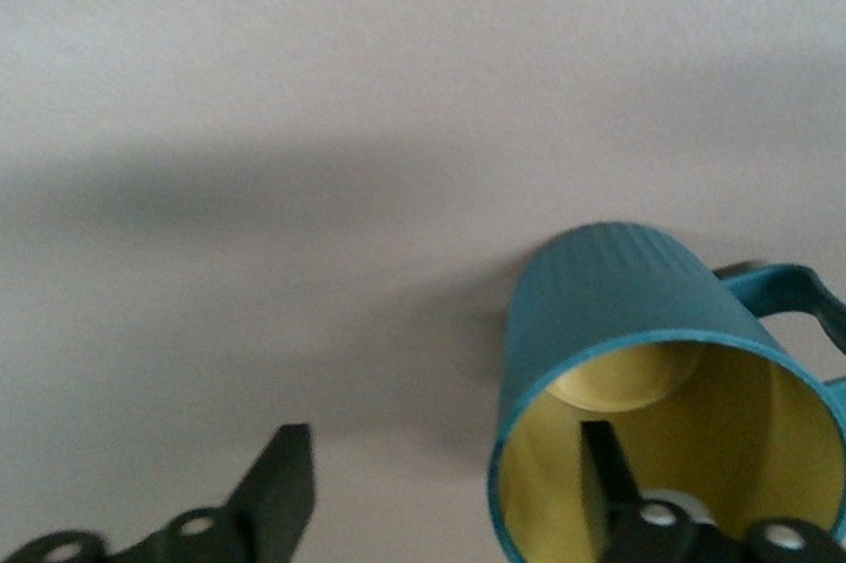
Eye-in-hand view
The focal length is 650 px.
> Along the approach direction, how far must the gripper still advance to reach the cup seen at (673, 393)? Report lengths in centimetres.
5.8
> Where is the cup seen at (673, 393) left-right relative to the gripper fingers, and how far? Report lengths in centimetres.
right by 7.4
